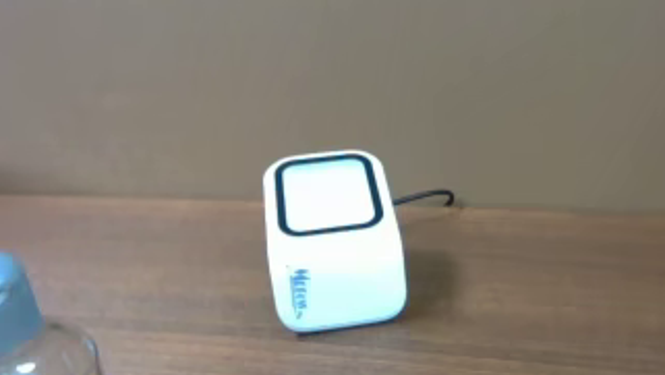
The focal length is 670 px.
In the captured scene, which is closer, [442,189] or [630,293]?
[630,293]

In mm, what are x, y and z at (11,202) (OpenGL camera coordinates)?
(-331, -18, -762)

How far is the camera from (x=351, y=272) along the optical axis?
444 mm

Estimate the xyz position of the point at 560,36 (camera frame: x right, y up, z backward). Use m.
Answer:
(0.187, 0.124, -0.542)

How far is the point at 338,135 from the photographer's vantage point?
0.64 metres

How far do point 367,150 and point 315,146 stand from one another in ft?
0.17

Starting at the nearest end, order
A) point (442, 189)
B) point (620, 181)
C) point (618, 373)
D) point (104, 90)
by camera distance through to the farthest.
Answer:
1. point (618, 373)
2. point (620, 181)
3. point (442, 189)
4. point (104, 90)

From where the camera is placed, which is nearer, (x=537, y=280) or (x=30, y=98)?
(x=537, y=280)

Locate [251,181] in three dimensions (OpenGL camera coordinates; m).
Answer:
(-0.077, 0.005, -0.693)

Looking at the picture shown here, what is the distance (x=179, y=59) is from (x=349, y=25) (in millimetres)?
170

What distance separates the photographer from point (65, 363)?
0.24 metres

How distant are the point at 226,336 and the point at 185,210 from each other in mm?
246

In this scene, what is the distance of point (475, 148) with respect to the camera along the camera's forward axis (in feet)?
1.98

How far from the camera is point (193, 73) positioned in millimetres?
666

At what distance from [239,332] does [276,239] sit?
0.07 metres

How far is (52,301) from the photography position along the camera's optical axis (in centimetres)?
54.7

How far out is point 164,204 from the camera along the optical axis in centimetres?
70.9

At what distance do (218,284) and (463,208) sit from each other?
23.4cm

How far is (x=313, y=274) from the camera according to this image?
1.454 feet

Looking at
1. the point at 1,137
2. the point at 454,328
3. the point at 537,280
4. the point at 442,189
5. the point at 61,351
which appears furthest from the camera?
the point at 1,137

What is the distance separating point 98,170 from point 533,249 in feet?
1.52

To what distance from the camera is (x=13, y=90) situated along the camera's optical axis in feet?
2.43

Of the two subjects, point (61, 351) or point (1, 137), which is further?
point (1, 137)
